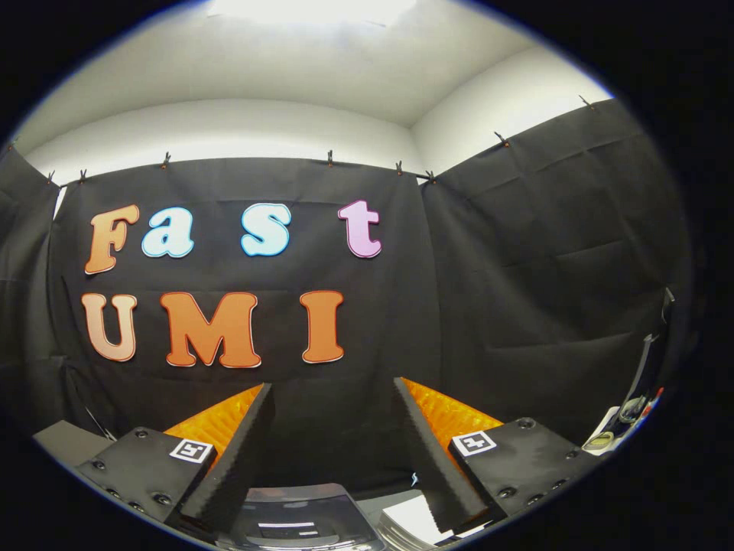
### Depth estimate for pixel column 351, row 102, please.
180.0 cm.

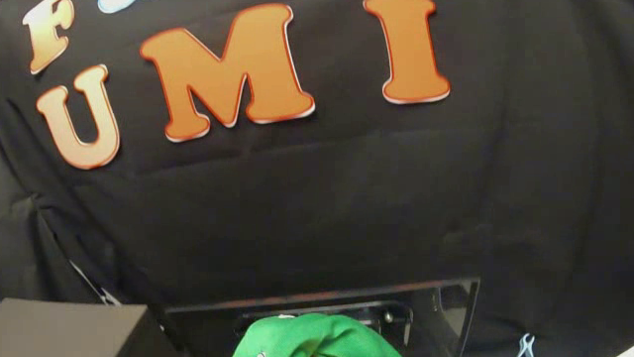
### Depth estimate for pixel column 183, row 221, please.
89.7 cm.

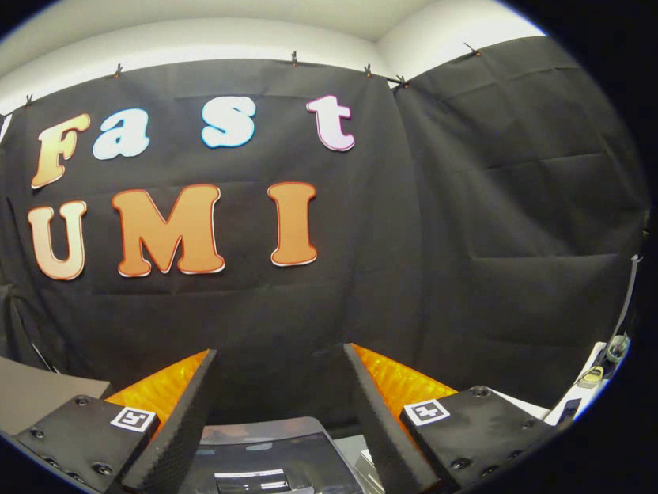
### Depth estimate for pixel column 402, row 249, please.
104.2 cm.

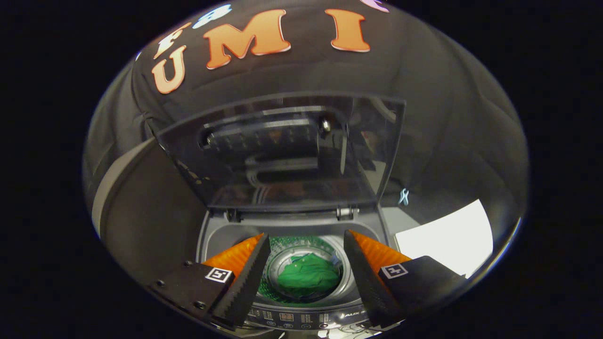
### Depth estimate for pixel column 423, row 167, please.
76.8 cm.

